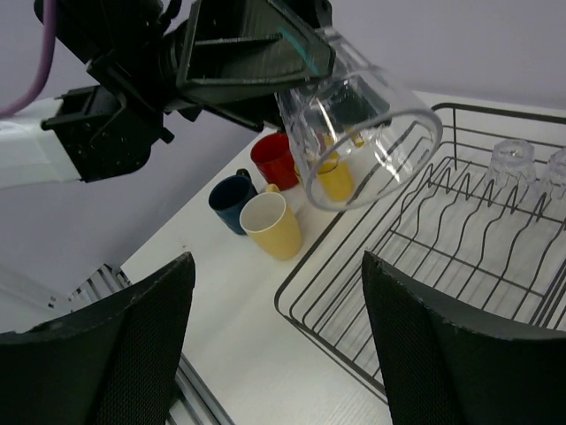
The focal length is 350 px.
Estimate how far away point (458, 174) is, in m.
0.560
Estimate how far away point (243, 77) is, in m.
0.167
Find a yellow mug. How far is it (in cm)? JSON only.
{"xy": [271, 230], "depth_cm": 52.2}
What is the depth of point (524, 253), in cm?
44.3
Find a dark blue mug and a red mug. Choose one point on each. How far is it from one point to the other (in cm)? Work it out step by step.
Dark blue mug: at (228, 197), depth ≈ 67.3 cm
Red mug: at (279, 161), depth ≈ 65.5 cm
Offset in the image plane ≈ 12.0 cm
Depth offset = 67.3 - 65.5 = 1.8 cm
Total distance = sqrt(offset in the image plane^2 + depth offset^2) = sqrt(12.0^2 + 1.8^2) = 12.1 cm
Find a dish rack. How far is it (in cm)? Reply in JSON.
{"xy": [486, 243], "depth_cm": 47.0}
